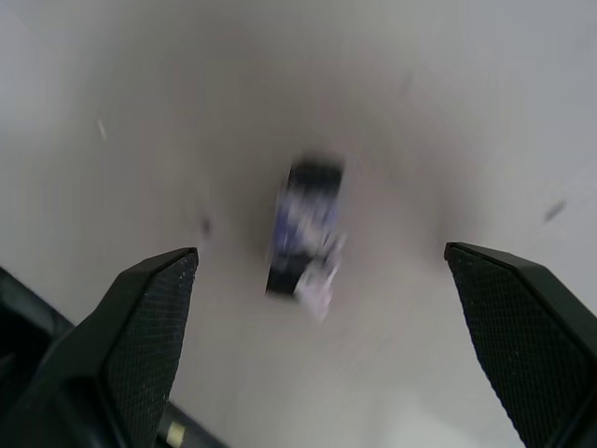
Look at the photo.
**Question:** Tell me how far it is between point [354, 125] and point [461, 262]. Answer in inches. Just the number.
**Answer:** 1.9

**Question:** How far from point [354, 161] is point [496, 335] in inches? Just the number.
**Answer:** 2.3

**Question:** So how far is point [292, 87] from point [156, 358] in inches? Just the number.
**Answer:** 3.2

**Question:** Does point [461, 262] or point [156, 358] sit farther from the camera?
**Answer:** point [461, 262]

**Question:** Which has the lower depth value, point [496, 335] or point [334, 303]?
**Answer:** point [496, 335]

